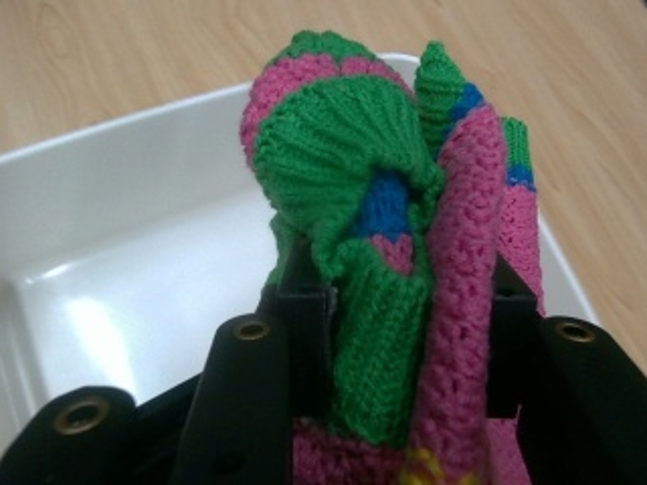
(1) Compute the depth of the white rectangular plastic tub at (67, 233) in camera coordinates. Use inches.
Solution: 9.3 inches
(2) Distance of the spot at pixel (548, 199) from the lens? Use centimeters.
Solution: 31.1 centimeters
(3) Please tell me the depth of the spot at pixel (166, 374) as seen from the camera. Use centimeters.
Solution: 24.4 centimeters
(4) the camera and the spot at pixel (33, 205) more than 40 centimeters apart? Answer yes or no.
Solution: no
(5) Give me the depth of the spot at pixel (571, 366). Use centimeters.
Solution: 6.0 centimeters
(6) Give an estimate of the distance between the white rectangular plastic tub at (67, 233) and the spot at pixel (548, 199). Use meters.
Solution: 0.308 meters
